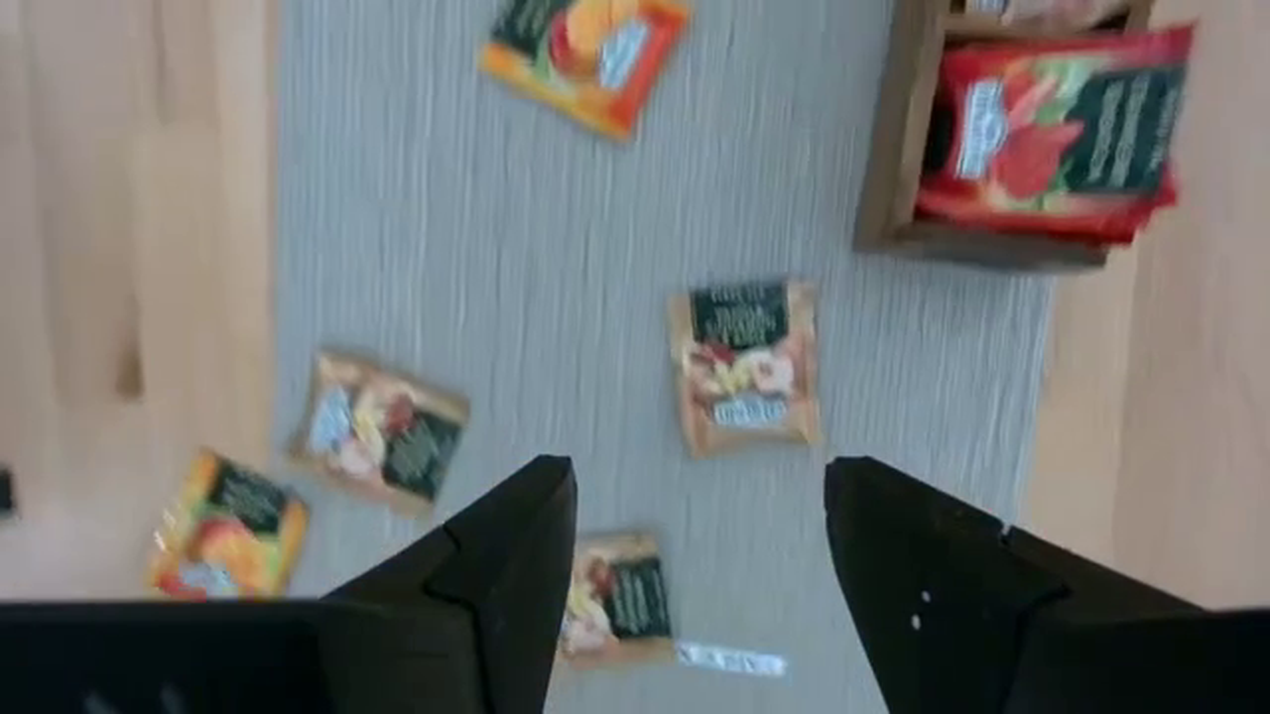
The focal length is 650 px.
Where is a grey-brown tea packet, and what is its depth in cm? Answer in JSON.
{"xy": [749, 367], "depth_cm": 30.3}
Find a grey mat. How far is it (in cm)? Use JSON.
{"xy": [459, 238], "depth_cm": 30.6}
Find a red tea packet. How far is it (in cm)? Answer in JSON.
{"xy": [1062, 127], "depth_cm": 22.6}
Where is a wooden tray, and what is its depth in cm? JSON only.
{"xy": [917, 147], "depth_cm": 24.1}
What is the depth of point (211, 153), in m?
0.308
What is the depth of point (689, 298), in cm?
30.2
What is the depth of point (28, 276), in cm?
32.0
